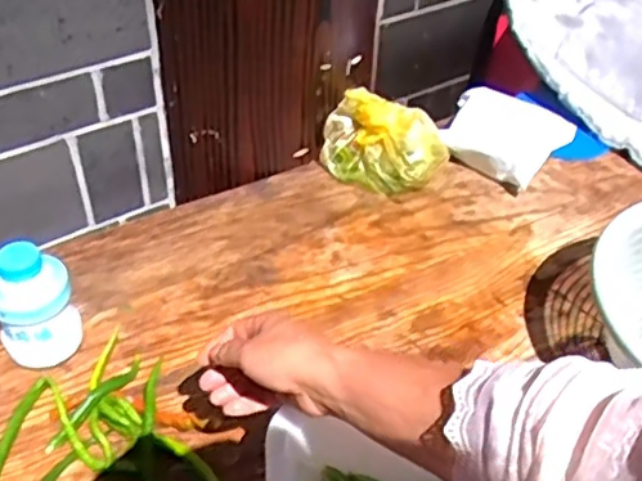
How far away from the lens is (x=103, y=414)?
2.322ft

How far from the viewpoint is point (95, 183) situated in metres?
0.982

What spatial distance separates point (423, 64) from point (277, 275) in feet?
1.794

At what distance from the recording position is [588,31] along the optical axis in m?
1.198

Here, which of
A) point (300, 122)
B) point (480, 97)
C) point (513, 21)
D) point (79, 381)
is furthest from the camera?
point (513, 21)

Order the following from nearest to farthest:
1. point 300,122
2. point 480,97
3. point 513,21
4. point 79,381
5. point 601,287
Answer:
point 79,381 → point 601,287 → point 300,122 → point 480,97 → point 513,21

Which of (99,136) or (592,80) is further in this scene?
(592,80)

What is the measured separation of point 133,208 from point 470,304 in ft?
1.585

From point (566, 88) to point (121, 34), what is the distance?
70.8 centimetres

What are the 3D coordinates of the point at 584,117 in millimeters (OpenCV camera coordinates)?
(431, -201, 1199)

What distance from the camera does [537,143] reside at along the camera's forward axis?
113.5cm

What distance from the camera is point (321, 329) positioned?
84.7 centimetres

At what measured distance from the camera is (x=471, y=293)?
2.932ft

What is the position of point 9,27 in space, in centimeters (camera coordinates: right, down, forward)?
(-32.3, -22.1, 79.0)

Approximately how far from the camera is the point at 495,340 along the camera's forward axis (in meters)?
0.845

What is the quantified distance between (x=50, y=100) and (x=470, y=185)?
56.0 centimetres

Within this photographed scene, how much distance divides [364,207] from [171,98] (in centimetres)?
28.8

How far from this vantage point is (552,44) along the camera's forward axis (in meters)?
1.216

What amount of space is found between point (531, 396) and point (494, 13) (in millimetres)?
1051

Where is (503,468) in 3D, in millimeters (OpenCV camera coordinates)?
(96, 121, 389)

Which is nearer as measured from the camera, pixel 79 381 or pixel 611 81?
pixel 79 381

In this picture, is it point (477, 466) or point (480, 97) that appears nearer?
point (477, 466)

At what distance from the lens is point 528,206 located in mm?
1049
